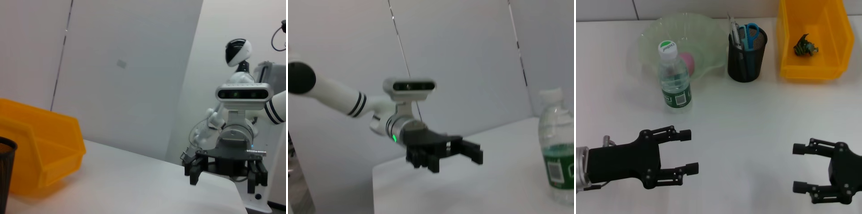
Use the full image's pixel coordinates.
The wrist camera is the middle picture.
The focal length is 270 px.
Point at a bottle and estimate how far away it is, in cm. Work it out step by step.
Pixel: (559, 151)
Endpoints: (555, 88), (555, 201)
Size in pixels = 201 - 88 = 113 px
Real size: about 17.5 cm
Distance = focal length * real size / size in pixels = 270 * 17.5 / 113 = 41.8 cm
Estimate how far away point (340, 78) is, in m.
0.836
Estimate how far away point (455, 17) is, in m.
0.902
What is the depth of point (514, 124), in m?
0.953
